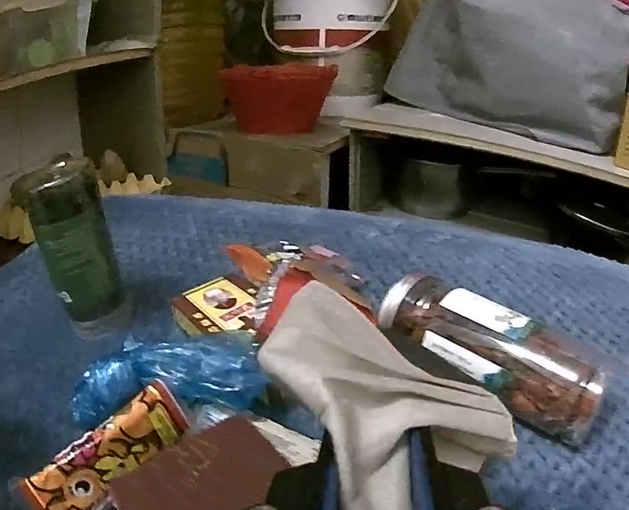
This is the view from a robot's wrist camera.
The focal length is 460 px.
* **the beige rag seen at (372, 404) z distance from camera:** 0.110 meters.
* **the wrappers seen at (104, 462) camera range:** 0.193 meters.
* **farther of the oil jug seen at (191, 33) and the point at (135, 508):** The oil jug seen at (191, 33).
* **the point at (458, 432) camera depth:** 0.110 meters.
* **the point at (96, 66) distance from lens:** 0.832 meters.
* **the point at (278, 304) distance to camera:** 0.256 meters.
